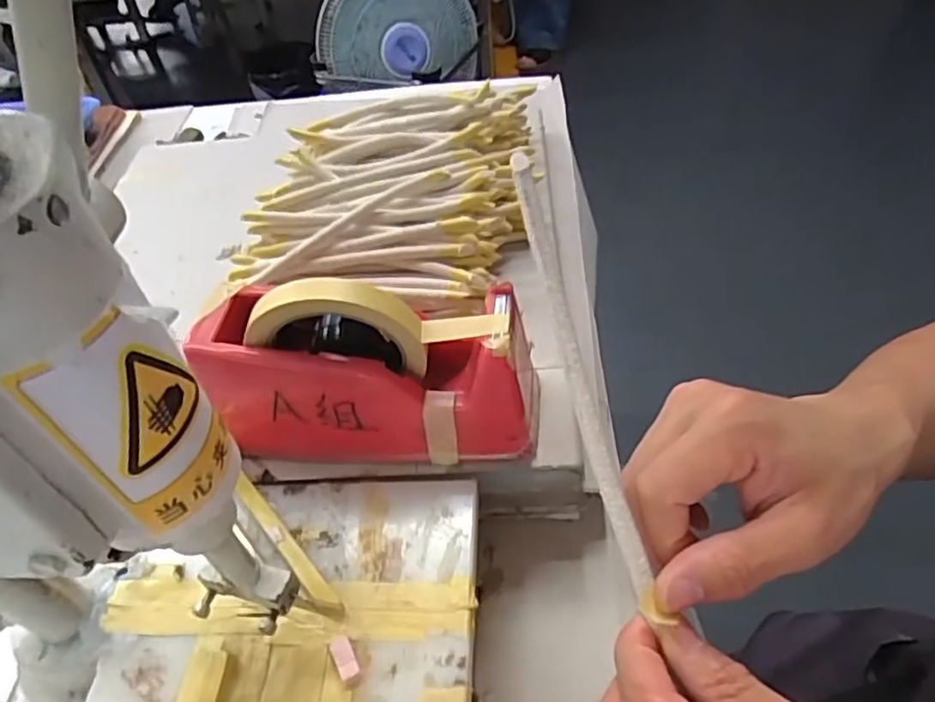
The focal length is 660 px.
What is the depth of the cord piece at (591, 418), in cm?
27.4
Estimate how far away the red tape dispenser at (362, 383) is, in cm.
39.0
